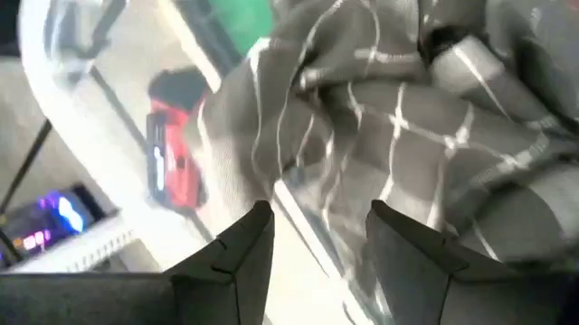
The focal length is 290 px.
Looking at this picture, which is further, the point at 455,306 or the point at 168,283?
the point at 455,306

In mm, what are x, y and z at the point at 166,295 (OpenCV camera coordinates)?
(-15, 16, 35)

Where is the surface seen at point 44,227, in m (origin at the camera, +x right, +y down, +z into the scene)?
(-1.645, 0.419, 1.926)

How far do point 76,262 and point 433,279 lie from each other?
5.041 ft

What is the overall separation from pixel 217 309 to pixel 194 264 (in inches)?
0.60

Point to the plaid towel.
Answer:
[434, 135]

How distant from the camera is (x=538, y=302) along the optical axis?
0.129 ft

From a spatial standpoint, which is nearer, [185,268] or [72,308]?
[72,308]

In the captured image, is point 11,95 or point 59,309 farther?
point 11,95

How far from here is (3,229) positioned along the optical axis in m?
1.77

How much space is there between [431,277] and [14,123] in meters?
3.15

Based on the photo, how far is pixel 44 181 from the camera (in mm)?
2397

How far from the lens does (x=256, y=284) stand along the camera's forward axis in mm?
76

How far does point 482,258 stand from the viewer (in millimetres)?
64

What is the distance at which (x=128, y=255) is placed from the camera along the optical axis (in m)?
2.15

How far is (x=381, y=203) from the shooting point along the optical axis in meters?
0.10

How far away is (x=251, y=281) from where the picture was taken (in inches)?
2.76

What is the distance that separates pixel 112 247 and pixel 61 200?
1039 millimetres
